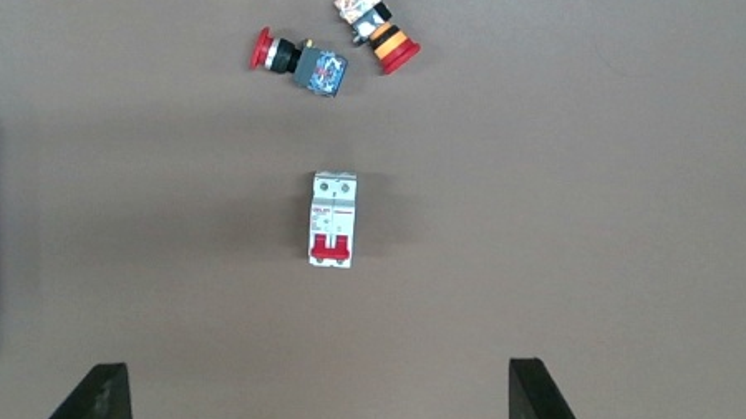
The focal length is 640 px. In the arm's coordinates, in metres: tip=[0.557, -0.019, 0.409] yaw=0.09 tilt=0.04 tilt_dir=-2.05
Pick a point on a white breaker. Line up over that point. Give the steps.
White breaker: pixel (330, 247)
Spot straight below the gripper: (353, 137)
Error right in the picture ≈ -0.018 m
Error up in the picture ≈ -0.080 m
Picture right, in the arm's axes = (cos(yaw), sin(yaw)) = (cos(0.09), sin(0.09)) = (0.996, 0.090)
Picture up, in the arm's axes = (-sin(yaw), cos(yaw)) = (-0.090, 0.996)
Move = error right × picture right + error up × picture up = -0.018 × (0.996, 0.090) + (-0.080) × (-0.090, 0.996) = (-0.011, -0.081) m
Goal = tip + move = (0.557, -0.019) + (-0.011, -0.081) = (0.546, -0.100) m
Distance to move = √((-0.011)² + (-0.081)²) = 0.082 m
Lined up to begin with (within 0.02 m)? 0.082 ≥ 0.02, so no
